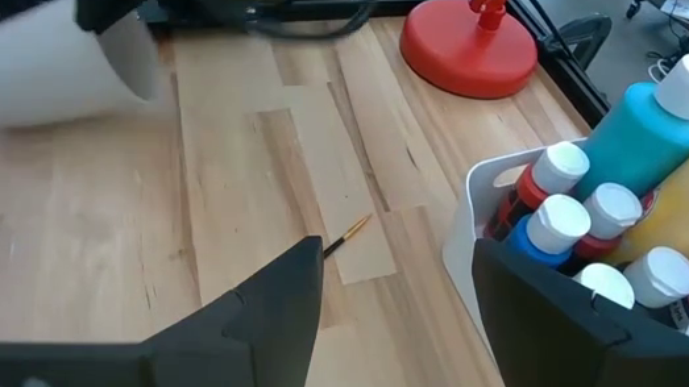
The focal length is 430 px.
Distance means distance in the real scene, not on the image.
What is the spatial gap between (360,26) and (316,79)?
92 mm

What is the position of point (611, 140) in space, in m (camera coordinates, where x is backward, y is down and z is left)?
(-0.238, -0.031, -0.155)

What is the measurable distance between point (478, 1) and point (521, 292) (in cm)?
40.0

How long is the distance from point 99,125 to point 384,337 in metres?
0.281

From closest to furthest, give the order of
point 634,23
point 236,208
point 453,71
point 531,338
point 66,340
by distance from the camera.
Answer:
point 531,338 → point 66,340 → point 236,208 → point 453,71 → point 634,23

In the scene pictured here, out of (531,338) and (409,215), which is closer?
(531,338)

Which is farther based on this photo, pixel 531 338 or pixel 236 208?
pixel 236 208

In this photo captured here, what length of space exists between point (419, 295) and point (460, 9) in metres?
0.333

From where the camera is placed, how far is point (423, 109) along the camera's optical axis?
1.340 feet

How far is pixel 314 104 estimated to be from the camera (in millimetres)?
395

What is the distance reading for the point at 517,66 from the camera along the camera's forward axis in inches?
16.70

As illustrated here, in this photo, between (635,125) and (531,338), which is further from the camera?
(635,125)

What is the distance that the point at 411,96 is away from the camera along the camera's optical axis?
0.418 meters

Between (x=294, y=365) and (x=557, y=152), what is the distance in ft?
0.736

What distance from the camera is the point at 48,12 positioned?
0.925 feet

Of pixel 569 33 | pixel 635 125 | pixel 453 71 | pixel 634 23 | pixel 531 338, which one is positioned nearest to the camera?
pixel 531 338

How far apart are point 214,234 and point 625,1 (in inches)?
113.93

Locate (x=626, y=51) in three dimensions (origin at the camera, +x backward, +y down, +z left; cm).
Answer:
(-204.8, -70.7, -140.8)

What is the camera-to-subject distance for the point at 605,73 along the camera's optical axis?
6.319 feet

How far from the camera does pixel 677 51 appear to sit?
203.4 centimetres

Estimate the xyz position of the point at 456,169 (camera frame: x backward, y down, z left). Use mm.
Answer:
(-369, -21, -98)

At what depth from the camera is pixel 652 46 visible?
6.908 ft

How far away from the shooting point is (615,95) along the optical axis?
6.034 ft
